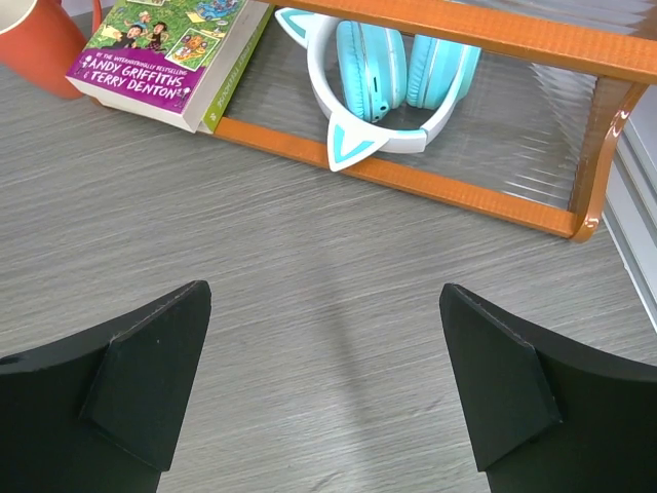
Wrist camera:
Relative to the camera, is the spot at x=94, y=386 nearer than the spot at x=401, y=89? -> Yep
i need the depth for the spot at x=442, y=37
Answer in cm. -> 24.6 cm
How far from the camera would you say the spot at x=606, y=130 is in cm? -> 33.1 cm
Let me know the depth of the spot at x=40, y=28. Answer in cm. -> 35.8 cm
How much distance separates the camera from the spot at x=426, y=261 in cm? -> 35.3 cm
